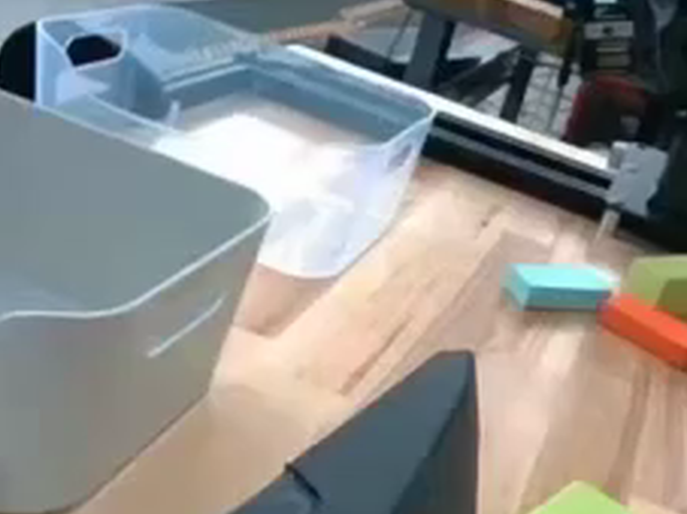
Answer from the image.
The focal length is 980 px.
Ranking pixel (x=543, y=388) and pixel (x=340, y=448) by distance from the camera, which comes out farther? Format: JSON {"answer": "pixel (x=543, y=388)"}
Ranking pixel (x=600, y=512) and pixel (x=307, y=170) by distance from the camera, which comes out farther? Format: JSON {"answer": "pixel (x=307, y=170)"}
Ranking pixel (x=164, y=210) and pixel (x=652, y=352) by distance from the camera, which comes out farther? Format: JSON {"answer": "pixel (x=652, y=352)"}
